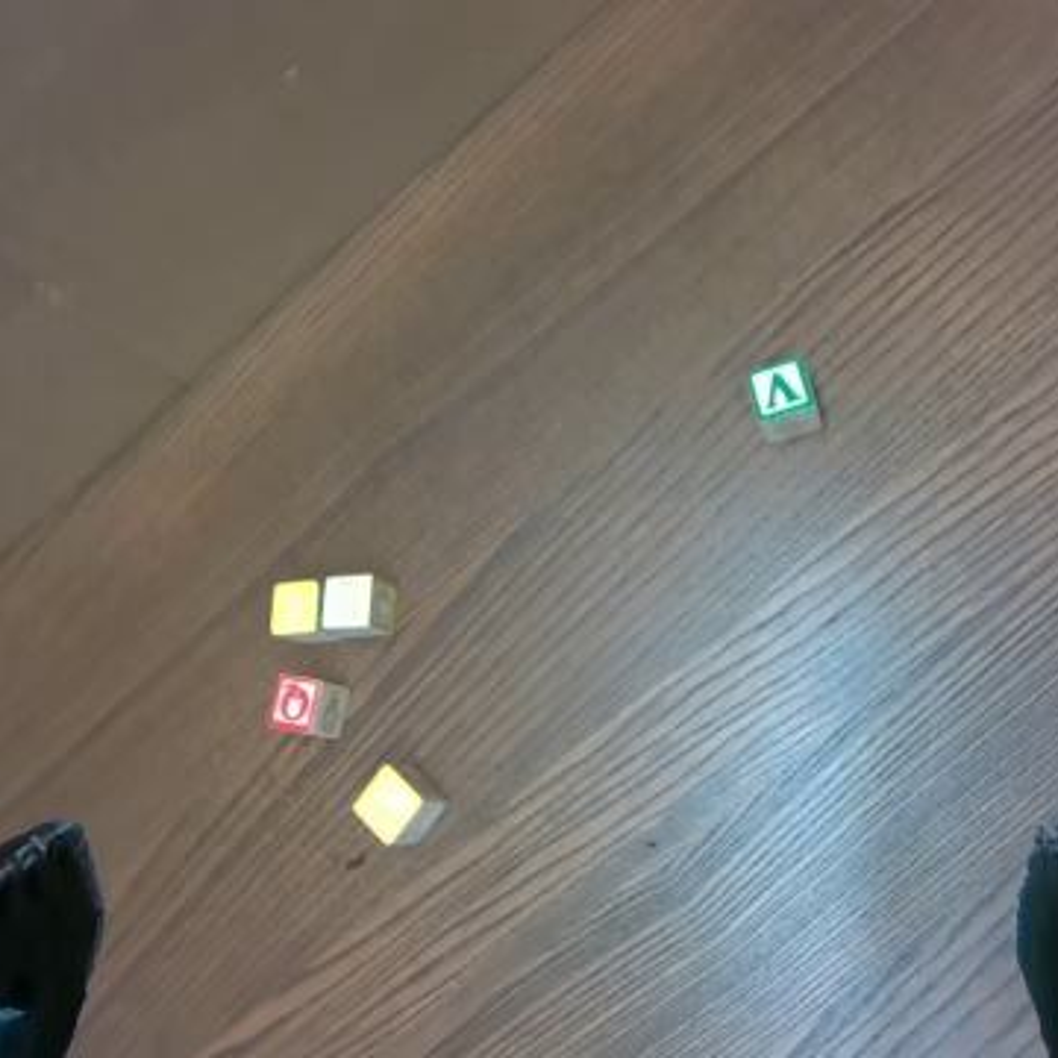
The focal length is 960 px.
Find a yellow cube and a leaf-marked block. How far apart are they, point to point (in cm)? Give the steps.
Yellow cube: pixel (401, 806), depth ~ 48.9 cm
Leaf-marked block: pixel (786, 407), depth ~ 46.9 cm
Difference across the image ~ 28.0 cm
Depth difference = 48.9 - 46.9 = 2.0 cm
Total distance = sqrt(difference across the image**2 + depth difference**2) = sqrt(28.0**2 + 2.0**2) = 28.1 cm
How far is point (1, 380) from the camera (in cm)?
58.7
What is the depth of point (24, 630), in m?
0.666
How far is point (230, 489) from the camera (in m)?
0.631
